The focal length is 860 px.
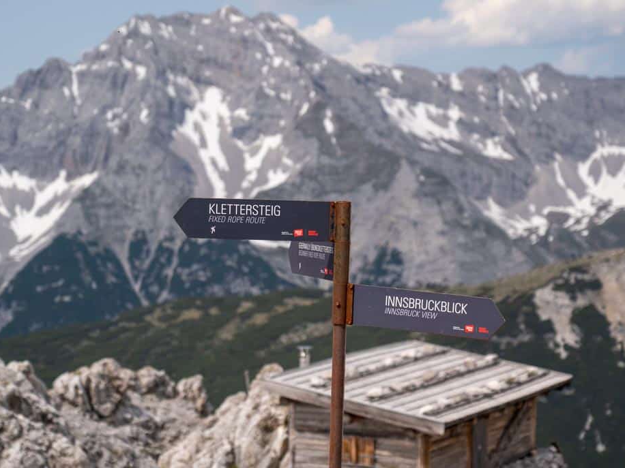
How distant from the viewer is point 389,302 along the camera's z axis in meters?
12.7

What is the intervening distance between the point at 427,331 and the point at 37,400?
18155mm

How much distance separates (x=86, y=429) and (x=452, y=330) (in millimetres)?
17326

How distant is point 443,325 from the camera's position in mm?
12618

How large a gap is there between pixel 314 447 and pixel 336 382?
18066 millimetres

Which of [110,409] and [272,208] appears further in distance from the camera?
[110,409]

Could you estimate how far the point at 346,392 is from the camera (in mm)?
28282

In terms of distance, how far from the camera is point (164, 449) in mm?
42878

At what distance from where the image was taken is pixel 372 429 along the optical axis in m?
28.2

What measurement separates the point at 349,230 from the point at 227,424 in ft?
107

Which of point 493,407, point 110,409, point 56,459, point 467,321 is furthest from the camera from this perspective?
point 110,409

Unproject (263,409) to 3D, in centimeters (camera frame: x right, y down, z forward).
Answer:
(-213, 766, 3782)

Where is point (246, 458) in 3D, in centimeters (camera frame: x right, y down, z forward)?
(-277, 944, 3643)

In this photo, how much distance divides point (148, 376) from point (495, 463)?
94.8 feet

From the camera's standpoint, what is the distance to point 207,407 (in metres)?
54.5

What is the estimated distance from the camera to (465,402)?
27407mm

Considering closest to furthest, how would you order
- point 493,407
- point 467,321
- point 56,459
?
point 467,321 < point 56,459 < point 493,407

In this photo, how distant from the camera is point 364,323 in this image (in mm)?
12997

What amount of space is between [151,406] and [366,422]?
24173 millimetres

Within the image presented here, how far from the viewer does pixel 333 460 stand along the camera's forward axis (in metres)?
12.6

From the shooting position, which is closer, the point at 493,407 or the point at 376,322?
the point at 376,322

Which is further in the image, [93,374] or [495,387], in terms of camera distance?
[93,374]

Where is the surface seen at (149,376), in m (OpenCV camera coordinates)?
(-10.10, 8.86, 53.86)
